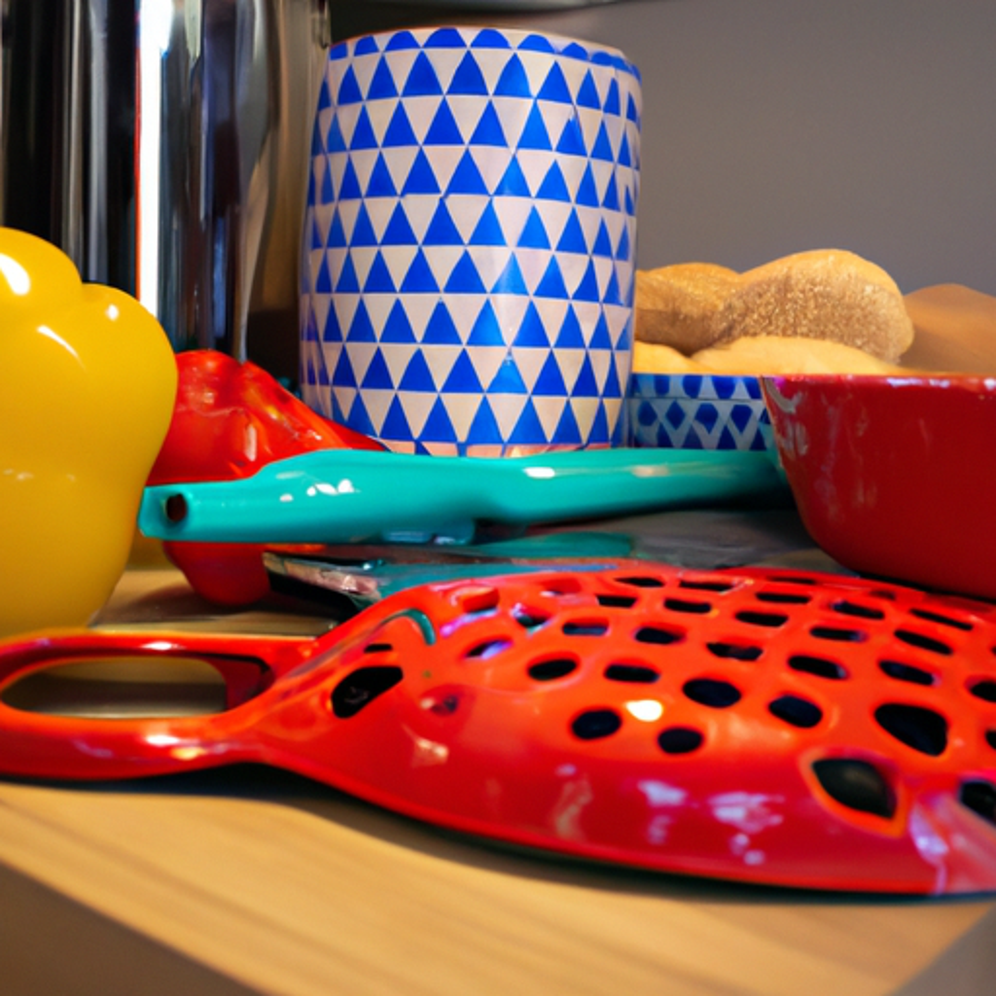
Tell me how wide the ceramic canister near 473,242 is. 11.9 centimetres
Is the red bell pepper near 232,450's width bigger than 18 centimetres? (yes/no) No
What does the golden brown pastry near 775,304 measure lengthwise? 11.5 centimetres
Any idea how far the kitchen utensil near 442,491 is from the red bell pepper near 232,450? 8.3 centimetres
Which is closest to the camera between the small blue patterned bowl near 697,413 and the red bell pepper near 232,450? The red bell pepper
